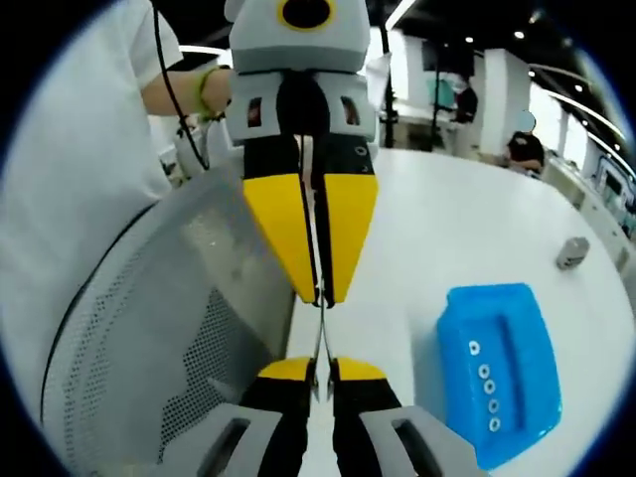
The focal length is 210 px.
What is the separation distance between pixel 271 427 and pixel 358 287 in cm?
20.3

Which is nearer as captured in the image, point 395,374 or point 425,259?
point 395,374

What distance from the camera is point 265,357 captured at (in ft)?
0.675

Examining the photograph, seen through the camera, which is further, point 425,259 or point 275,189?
point 425,259

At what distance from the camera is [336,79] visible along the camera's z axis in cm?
8.5

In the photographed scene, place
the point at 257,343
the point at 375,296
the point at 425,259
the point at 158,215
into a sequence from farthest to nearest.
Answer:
the point at 425,259
the point at 375,296
the point at 257,343
the point at 158,215

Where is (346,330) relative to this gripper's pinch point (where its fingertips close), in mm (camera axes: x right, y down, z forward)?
(22, 14, 75)

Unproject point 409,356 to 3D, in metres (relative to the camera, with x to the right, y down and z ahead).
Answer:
(0.086, 0.098, 0.172)

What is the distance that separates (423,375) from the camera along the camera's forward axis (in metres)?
0.156

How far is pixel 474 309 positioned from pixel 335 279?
7.48 inches

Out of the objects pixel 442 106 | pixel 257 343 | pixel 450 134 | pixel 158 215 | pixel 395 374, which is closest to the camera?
pixel 158 215

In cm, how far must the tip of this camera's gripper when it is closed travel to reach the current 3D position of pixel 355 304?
10.2

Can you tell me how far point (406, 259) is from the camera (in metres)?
0.261

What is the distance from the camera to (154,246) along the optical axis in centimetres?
13.7

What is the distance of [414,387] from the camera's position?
5.90 inches

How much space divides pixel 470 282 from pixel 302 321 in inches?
8.55

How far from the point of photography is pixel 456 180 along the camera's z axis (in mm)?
439

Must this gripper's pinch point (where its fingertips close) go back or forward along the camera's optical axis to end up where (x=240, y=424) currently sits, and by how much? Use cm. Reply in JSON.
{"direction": "back", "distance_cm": 8.0}

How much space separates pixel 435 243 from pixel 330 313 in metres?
0.189

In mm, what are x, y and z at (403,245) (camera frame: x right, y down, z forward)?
(118, -12, 281)

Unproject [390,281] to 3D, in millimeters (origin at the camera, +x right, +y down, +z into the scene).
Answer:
(82, 32, 239)

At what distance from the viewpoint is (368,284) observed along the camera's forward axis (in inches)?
9.41

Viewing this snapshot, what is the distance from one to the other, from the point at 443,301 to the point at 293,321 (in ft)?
0.564

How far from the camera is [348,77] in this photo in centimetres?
8.7

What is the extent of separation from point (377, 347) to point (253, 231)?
17.7cm

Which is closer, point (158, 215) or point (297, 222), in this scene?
point (297, 222)

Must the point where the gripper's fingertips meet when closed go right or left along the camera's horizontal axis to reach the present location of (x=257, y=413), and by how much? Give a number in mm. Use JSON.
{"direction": "left", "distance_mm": 23}
